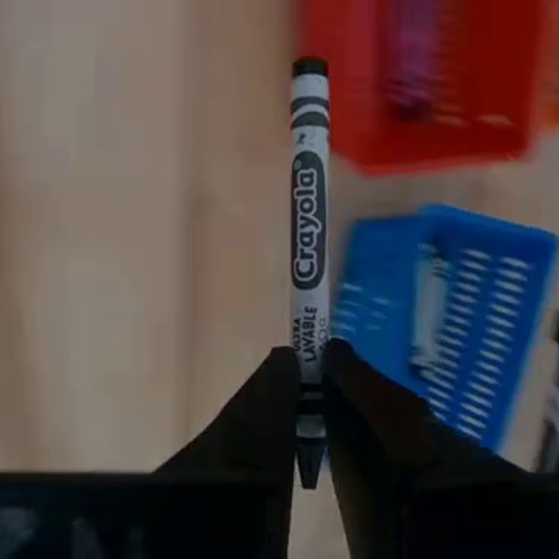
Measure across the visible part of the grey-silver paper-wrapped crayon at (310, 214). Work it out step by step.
Actual size ≈ 8.3 cm
Endpoints: (310, 56), (310, 488)
Size in the image = 488 - 56 = 432 px
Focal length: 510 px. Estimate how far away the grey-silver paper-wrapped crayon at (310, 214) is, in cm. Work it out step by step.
Distance = focal length · actual size / size in the image = 510 · 8.3 / 432 = 9.8 cm
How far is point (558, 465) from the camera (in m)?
0.439
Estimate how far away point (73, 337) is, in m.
0.211
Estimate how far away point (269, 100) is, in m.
0.232
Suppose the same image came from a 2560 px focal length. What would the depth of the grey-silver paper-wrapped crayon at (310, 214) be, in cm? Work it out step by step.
Distance = focal length · actual size / size in the image = 2560 · 8.3 / 432 = 49.2 cm
